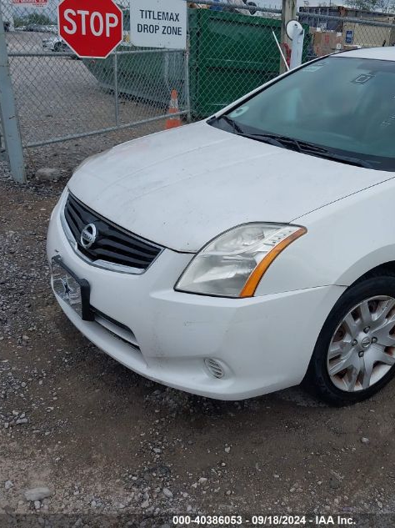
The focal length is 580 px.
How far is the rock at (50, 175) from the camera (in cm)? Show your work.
Edge pixels: (34, 174), (62, 174)
Physical size: about 28.2 cm
Size in pixels = 62 - 34 = 28 px
Depth = focal length * physical size / size in pixels = 580 * 28.2 / 28 = 584.1 cm
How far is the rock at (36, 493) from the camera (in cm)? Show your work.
Edge pixels: (24, 496), (51, 491)
Physical size: about 11.0 cm
Size in pixels = sqrt((51 - 24)^2 + (496 - 491)^2) = 27 px
Depth = focal length * physical size / size in pixels = 580 * 11.0 / 27 = 236.3 cm
